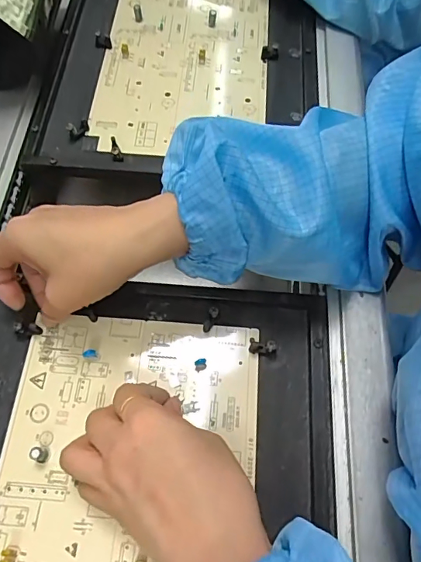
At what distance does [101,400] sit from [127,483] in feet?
0.317

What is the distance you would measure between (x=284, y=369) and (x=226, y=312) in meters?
0.063

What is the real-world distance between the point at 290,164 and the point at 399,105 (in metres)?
0.087

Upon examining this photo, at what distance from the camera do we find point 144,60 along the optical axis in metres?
0.469

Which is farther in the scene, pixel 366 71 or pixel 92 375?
pixel 366 71

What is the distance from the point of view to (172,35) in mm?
486

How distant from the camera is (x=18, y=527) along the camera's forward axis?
0.295m

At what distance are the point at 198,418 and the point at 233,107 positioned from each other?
0.303 m

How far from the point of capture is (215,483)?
23.5 cm

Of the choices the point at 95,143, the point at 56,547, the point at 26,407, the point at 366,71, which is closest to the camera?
the point at 56,547

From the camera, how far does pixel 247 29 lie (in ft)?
1.618

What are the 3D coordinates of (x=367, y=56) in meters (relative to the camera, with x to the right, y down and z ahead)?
(0.175, -0.250, 0.491)

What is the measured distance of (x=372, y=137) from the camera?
0.289 meters

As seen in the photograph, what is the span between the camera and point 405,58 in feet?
1.000

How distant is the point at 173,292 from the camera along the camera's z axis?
0.358m

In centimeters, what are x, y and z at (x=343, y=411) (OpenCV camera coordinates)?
(9.6, 9.4, 32.4)

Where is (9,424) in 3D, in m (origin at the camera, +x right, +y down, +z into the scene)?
(-0.142, 0.101, 0.321)

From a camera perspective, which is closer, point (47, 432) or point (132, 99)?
point (47, 432)

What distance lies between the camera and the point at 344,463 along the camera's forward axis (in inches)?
12.26

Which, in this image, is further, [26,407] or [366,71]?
[366,71]

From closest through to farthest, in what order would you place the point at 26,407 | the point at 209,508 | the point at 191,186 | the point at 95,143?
the point at 209,508 < the point at 191,186 < the point at 26,407 < the point at 95,143

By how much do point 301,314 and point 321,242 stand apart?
9.3 centimetres
